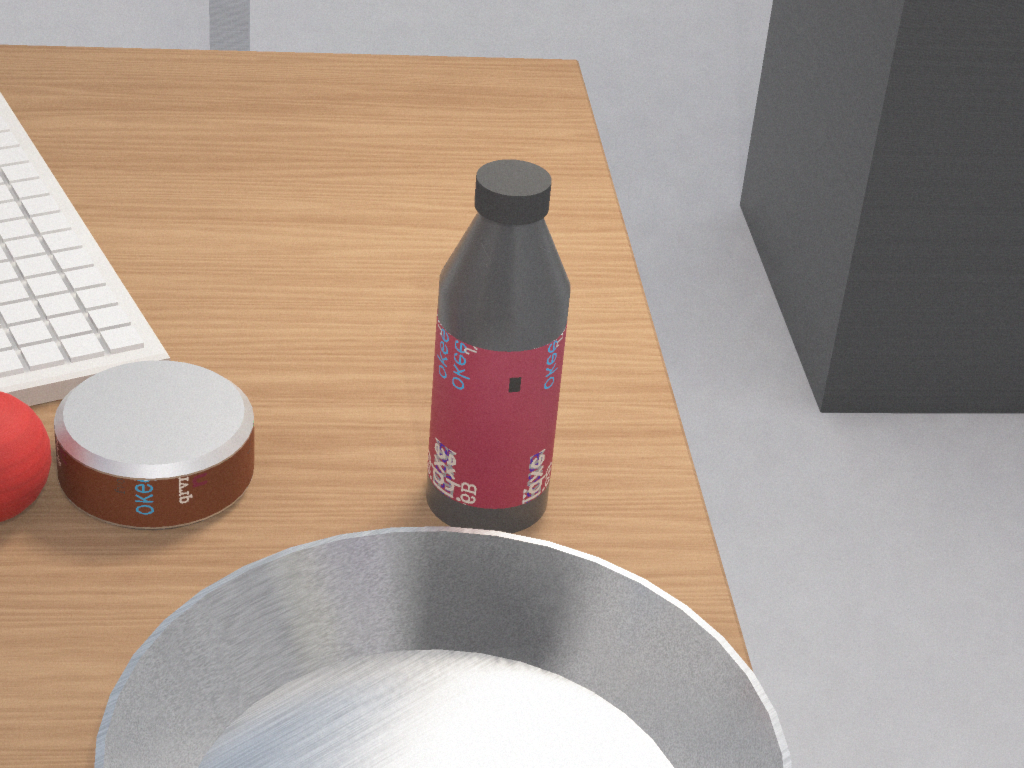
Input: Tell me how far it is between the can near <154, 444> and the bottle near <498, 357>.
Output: 15.3cm
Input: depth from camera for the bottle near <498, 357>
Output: 77.5cm
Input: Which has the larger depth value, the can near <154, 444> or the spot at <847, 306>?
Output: the spot at <847, 306>
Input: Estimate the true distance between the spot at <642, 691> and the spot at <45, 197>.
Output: 45.2cm
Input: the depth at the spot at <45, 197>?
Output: 100.3cm
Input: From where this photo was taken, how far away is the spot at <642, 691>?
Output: 73.6cm
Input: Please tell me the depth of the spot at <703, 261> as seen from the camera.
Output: 227.1cm
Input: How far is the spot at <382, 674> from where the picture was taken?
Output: 74.8cm
